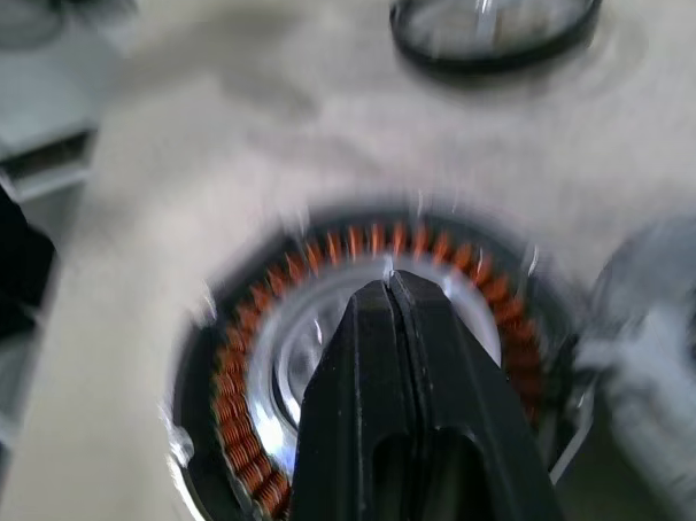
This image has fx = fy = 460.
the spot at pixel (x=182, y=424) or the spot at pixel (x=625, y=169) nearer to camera The spot at pixel (x=182, y=424)
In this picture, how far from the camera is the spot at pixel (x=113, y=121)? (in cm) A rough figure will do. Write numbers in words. Twenty-five centimetres
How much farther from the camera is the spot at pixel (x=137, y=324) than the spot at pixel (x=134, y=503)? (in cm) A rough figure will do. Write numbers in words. Four centimetres
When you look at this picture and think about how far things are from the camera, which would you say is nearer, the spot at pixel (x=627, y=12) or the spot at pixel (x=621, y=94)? The spot at pixel (x=621, y=94)
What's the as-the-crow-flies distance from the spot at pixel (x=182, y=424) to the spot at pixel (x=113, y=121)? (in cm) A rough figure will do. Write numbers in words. Twenty-one centimetres
